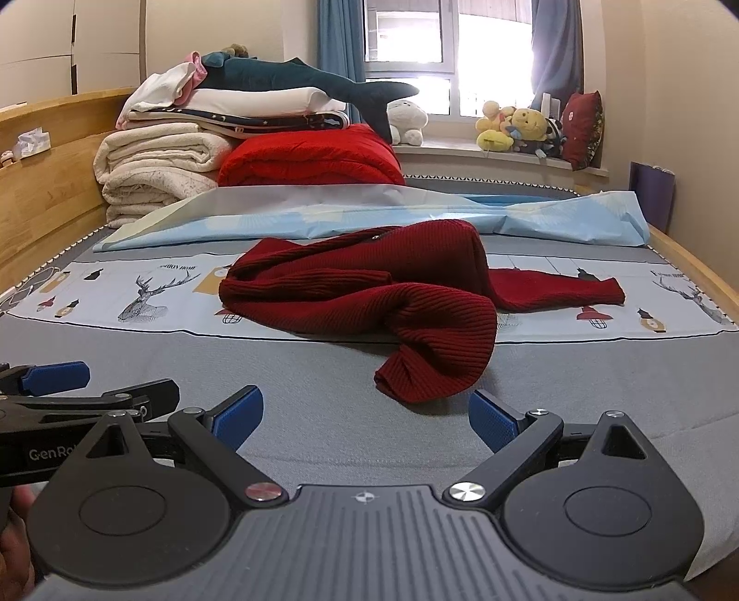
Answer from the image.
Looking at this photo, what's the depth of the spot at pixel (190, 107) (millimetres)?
967

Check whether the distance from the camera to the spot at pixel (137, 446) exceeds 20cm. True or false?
false

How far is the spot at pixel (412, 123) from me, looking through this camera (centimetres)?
137.4

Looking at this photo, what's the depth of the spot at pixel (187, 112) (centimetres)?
94.1

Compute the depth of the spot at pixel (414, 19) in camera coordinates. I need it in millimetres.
1694

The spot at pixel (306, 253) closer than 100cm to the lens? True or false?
true

